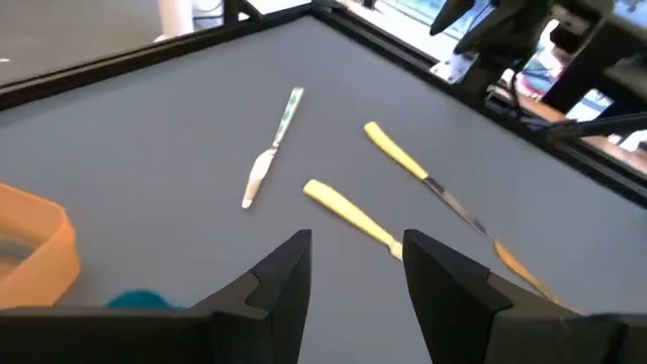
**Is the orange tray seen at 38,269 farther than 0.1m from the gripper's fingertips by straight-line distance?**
yes

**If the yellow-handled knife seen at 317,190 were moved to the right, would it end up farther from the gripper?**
no

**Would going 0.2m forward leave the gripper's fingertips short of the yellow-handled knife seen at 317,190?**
yes

